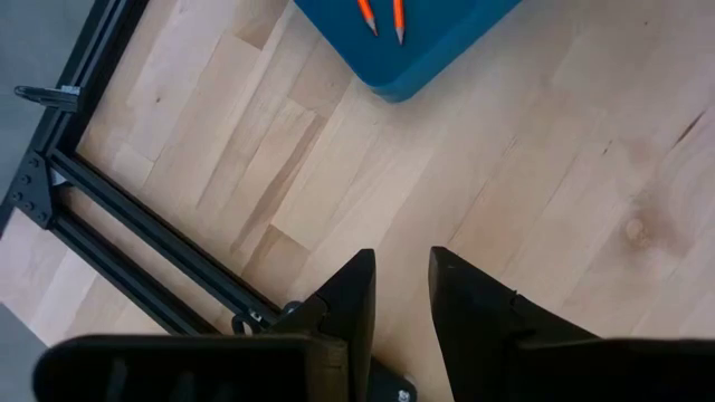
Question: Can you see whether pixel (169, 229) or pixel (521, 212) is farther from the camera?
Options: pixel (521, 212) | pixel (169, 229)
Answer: pixel (169, 229)

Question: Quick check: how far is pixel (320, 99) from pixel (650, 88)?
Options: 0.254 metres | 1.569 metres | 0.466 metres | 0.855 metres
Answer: 0.254 metres

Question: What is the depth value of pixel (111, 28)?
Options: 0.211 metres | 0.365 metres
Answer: 0.365 metres

